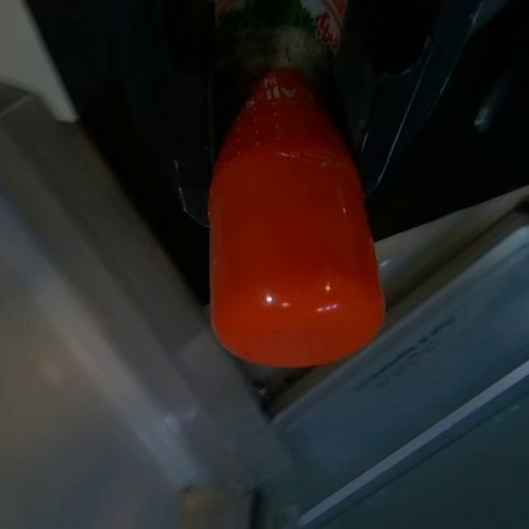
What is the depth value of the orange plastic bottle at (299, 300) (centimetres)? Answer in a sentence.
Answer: Seen from the camera, the orange plastic bottle at (299, 300) lies at a depth of 6.1 centimetres.
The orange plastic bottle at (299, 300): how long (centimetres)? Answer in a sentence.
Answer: The longest visible dimension of the orange plastic bottle at (299, 300) is 4.8 centimetres.
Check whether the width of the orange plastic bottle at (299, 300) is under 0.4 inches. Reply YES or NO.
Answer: NO
